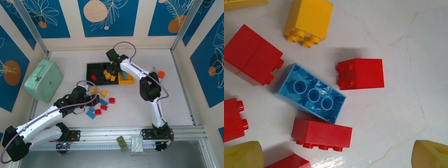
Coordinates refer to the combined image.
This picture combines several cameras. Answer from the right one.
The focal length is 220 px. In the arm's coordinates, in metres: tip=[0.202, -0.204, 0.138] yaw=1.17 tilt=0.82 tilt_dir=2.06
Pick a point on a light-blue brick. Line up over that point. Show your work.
Light-blue brick: at (312, 93)
Going straight down, the gripper lands at: (259, 128)
Gap right in the image ≈ 0.043 m
Gap up in the image ≈ 0.031 m
Image right, in the arm's axes = (cos(yaw), sin(yaw)) = (cos(1.17), sin(1.17)) = (0.390, 0.921)
Image up, in the arm's axes = (-sin(yaw), cos(yaw)) = (-0.921, 0.390)
Move = gap right × image right + gap up × image up = 0.043 × (0.390, 0.921) + 0.031 × (-0.921, 0.390) = (-0.012, 0.052) m
New position = tip + move = (0.202, -0.204) + (-0.012, 0.052) = (0.190, -0.152) m
Length of the move = √((-0.012)² + 0.052²) = 0.053 m
Lined up before the move (within 0.02 m)? 0.053 ≥ 0.02, so no
